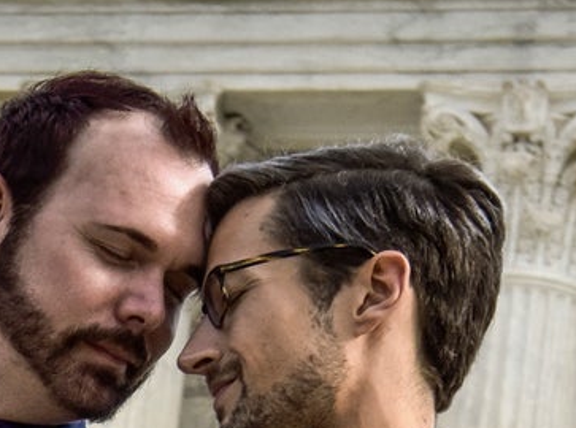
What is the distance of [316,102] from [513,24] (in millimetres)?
1630

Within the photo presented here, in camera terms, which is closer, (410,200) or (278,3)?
(410,200)

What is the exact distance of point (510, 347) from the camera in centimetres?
1867

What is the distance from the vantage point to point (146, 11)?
20.1 meters

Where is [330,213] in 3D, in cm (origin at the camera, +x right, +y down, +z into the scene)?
(7, 0, 475)

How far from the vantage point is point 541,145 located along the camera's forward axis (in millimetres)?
18959

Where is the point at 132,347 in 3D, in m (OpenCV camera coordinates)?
(-0.27, 0.23, 4.91)

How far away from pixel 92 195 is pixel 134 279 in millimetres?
172

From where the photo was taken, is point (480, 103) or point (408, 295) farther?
point (480, 103)

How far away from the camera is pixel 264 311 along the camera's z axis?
4.79 m

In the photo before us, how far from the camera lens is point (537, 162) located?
1890cm

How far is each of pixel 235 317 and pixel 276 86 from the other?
15.0 metres

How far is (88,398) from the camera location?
16.0ft

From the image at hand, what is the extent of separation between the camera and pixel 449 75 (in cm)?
1928

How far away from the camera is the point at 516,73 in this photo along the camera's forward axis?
62.9 feet

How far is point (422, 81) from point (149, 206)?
14.6 metres

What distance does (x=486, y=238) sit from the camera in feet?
15.5

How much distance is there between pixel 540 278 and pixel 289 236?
1407 centimetres

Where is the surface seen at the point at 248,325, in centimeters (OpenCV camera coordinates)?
(-7, 19, 481)

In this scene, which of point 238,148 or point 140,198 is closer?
point 140,198

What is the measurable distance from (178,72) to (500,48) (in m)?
2.32
